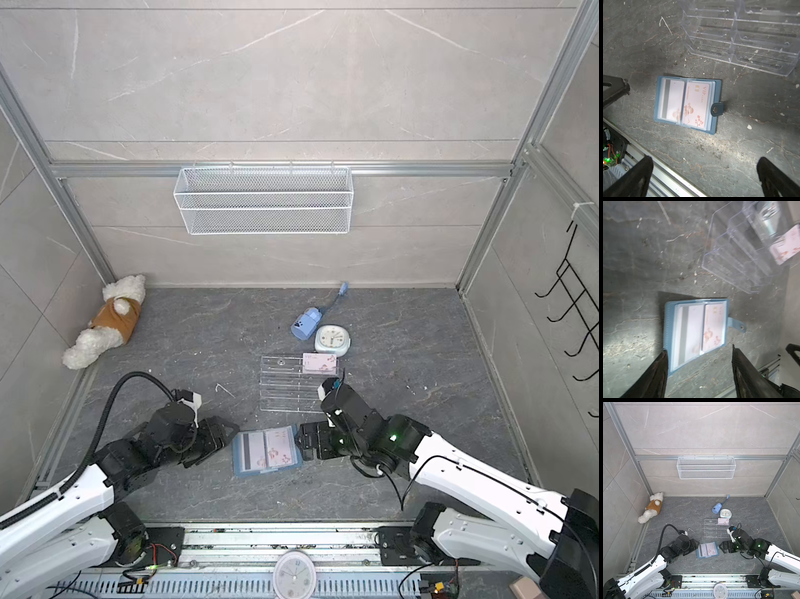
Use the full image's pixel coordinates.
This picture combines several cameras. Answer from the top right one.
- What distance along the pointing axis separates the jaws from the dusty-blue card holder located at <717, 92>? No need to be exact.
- 14 cm
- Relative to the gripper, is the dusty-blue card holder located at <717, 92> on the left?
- nope
